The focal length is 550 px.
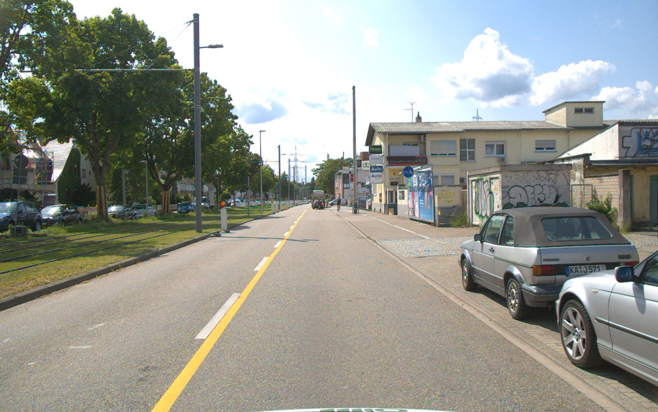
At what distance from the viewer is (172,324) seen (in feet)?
23.0

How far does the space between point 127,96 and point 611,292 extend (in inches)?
1677

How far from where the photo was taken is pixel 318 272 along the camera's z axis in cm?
1179

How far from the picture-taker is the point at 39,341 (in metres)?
6.44

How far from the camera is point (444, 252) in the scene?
15734 mm

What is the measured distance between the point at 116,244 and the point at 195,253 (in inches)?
207

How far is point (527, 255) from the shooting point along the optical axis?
7068 millimetres

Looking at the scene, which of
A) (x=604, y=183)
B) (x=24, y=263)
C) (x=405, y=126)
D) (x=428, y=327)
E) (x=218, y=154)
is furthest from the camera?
(x=218, y=154)

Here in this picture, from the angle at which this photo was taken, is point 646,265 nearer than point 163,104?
Yes

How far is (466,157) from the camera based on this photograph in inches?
2070

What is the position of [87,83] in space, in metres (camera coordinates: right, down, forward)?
(-15.04, -6.90, 33.67)

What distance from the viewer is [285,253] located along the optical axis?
1532cm

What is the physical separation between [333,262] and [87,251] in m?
9.24

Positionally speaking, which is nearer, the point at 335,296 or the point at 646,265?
the point at 646,265

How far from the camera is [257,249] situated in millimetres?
17032

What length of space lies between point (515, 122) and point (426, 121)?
28.0ft

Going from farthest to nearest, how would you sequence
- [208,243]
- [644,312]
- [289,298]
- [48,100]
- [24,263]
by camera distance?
[48,100]
[208,243]
[24,263]
[289,298]
[644,312]

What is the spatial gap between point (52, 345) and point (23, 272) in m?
7.95

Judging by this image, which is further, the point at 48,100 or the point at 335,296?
the point at 48,100

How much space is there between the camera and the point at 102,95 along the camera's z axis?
1443 inches

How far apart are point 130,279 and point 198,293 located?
307 cm

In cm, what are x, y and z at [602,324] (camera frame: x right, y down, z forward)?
(239, 103, 493)

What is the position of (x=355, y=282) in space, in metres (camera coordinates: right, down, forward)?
(0.40, 1.42, 10.31)
